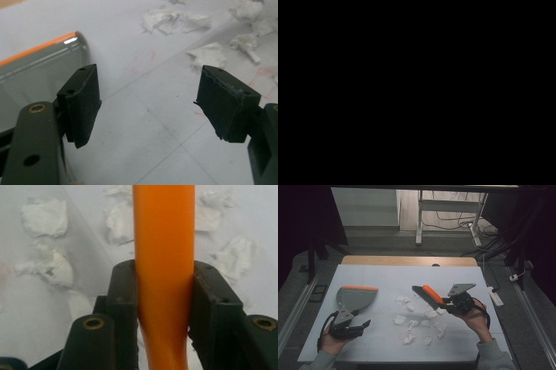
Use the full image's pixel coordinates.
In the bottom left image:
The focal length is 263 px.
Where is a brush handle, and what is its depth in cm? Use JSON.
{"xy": [164, 226], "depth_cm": 8.8}
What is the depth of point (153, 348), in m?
0.10
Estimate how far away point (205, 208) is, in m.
0.28
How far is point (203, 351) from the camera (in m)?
0.08
